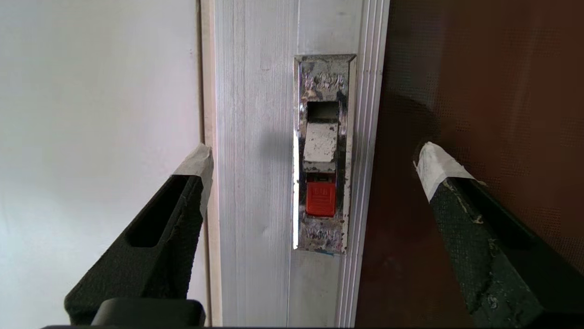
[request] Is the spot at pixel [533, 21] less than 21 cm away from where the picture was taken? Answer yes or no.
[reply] Yes
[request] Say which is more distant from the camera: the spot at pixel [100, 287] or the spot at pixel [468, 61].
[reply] spot at pixel [468, 61]
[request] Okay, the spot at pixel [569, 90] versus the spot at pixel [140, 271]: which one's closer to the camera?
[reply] spot at pixel [140, 271]
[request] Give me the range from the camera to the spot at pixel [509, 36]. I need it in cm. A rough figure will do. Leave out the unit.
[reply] 13
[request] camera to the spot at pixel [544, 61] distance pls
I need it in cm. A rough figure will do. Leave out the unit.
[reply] 13
